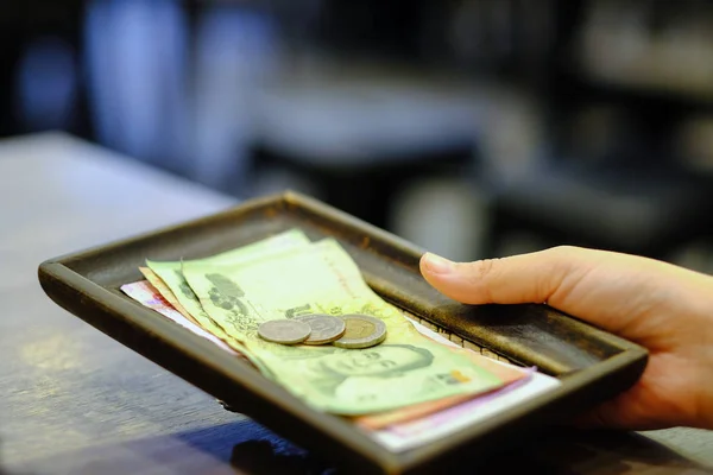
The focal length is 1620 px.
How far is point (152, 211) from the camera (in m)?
1.061
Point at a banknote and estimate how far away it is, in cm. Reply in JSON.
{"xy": [330, 365], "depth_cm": 68.1}
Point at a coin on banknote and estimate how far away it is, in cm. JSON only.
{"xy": [361, 331], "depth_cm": 71.8}
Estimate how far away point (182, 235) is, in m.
0.804
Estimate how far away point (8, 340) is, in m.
0.815
